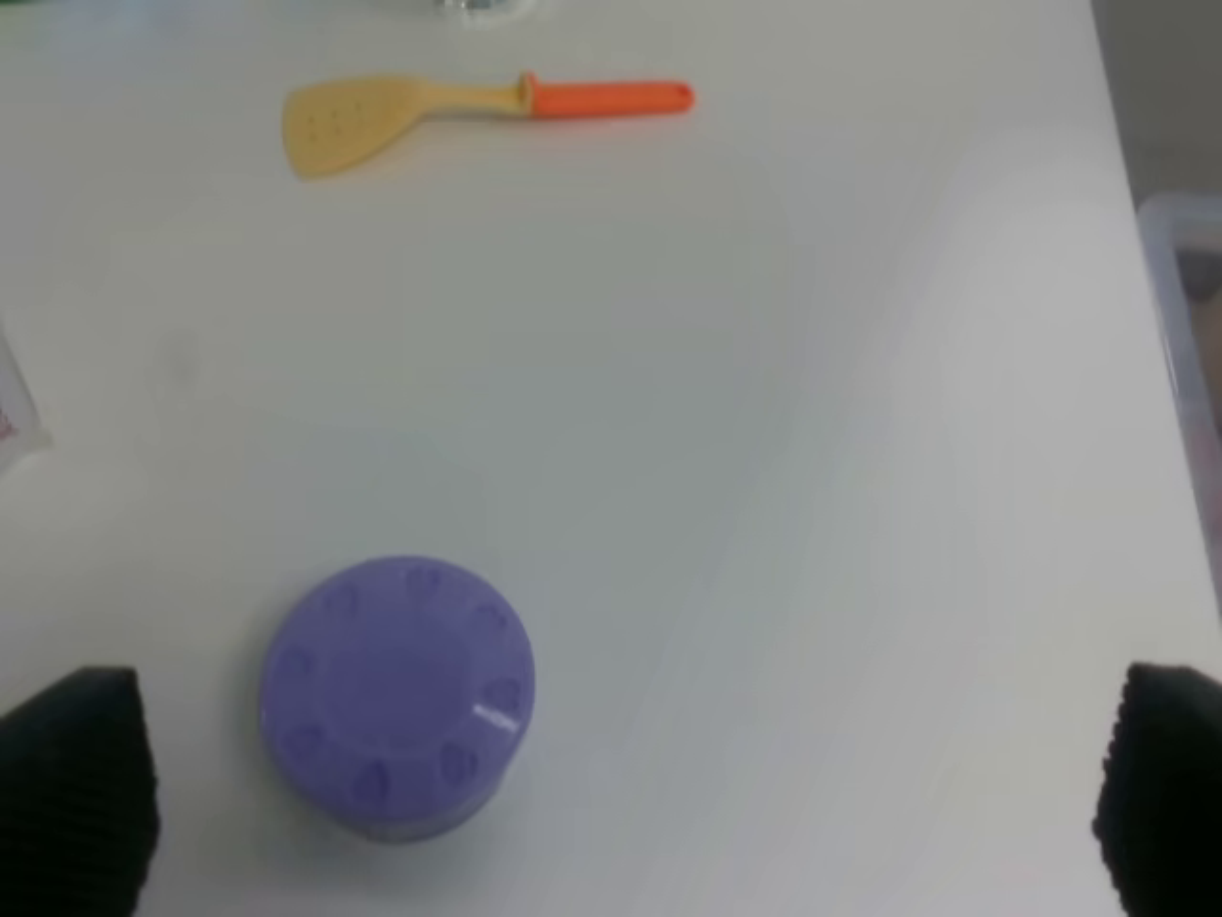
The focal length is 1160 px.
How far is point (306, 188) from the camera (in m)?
0.48
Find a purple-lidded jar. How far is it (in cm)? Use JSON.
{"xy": [398, 698], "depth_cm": 32.4}
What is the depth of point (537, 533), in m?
0.41
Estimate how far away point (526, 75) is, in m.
0.50
